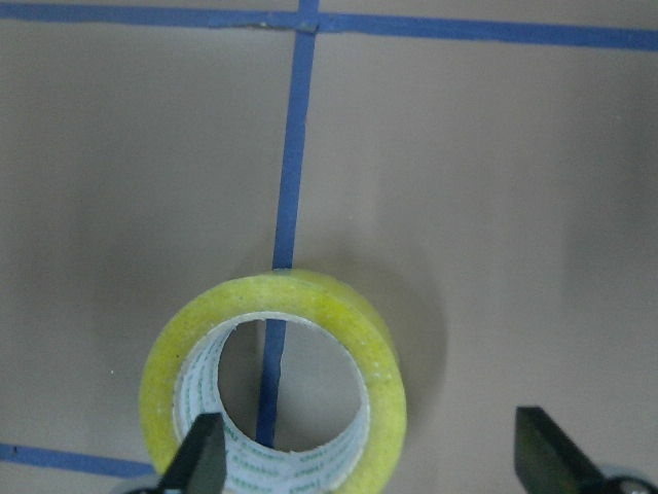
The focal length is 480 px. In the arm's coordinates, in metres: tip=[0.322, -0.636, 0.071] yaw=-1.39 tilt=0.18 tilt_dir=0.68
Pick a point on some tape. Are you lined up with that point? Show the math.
Tape: at (355, 463)
Going straight down, the gripper lands at: (368, 398)
Offset right in the image ≈ -0.006 m
Offset up in the image ≈ -0.026 m
Image right, in the arm's axes = (cos(yaw), sin(yaw)) = (cos(-1.39), sin(-1.39)) = (0.180, -0.984)
Image up, in the arm's axes = (-sin(yaw), cos(yaw)) = (0.984, 0.180)
Move = offset right * image right + offset up * image up = -0.006 * (0.180, -0.984) + (-0.026) * (0.984, 0.180) = (-0.027, 0.001) m
Target = tip + move = (0.322, -0.636) + (-0.027, 0.001) = (0.295, -0.635) m
Length of the move = sqrt((-0.027)^2 + 0.001^2) = 0.027 m
Lined up (within 0.02 m)? 0.027 >= 0.02, so no
